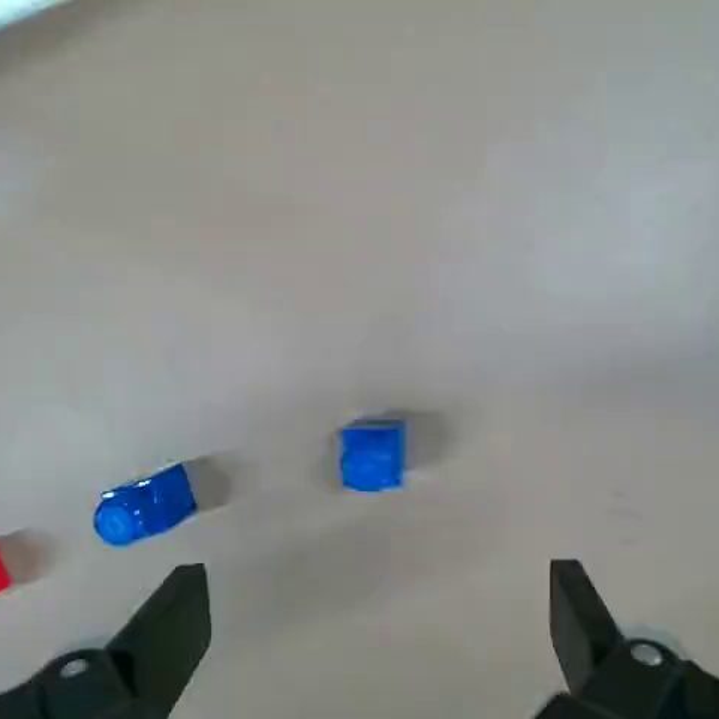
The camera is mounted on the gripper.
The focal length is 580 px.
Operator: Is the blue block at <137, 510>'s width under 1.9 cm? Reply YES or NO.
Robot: NO.
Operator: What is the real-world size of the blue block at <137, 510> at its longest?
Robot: It measures roughly 5.7 cm.
